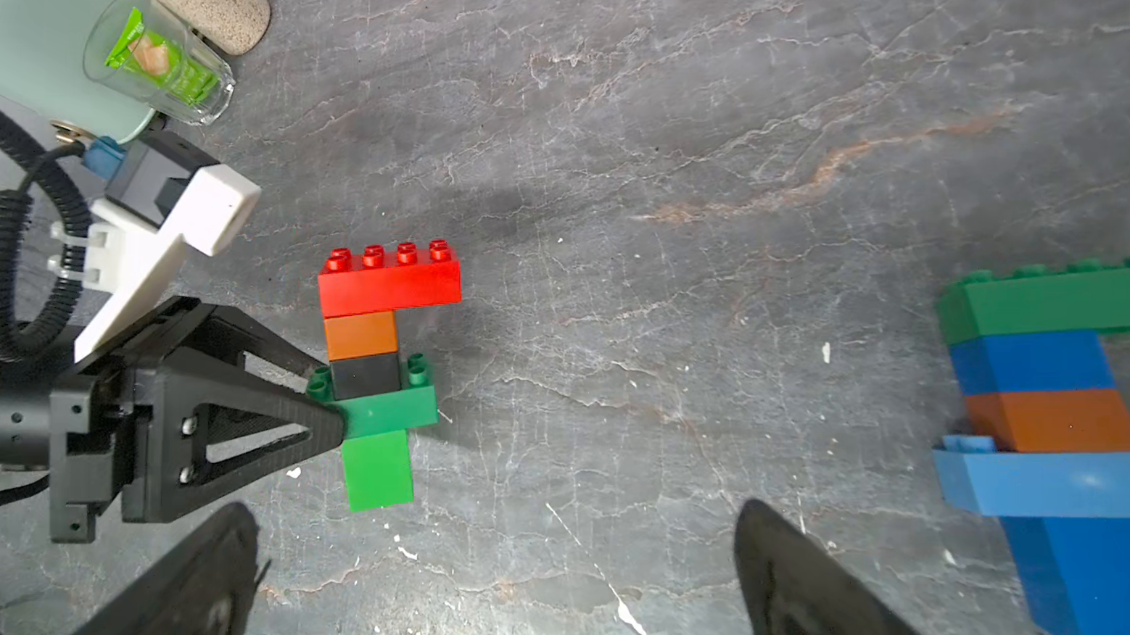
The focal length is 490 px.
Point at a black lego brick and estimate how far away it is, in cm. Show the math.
Location: (362, 377)
Edges: (332, 381), (399, 371)
Apparent span = sqrt((399 - 332)**2 + (381 - 371)**2) = 68 px
Actual span ~ 3.2 cm
Depth = focal length * actual span / apparent span = 490 * 3.2 / 68 = 23.1 cm
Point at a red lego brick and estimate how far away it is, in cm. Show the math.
Location: (362, 286)
Edges: (318, 285), (459, 268)
Apparent span = sqrt((459 - 318)**2 + (285 - 268)**2) = 142 px
Actual span ~ 6.6 cm
Depth = focal length * actual span / apparent span = 490 * 6.6 / 142 = 22.8 cm
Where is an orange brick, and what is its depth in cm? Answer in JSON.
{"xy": [1034, 422], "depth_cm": 17.5}
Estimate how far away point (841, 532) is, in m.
0.212
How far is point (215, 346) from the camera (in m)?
0.247
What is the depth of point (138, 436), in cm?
19.5
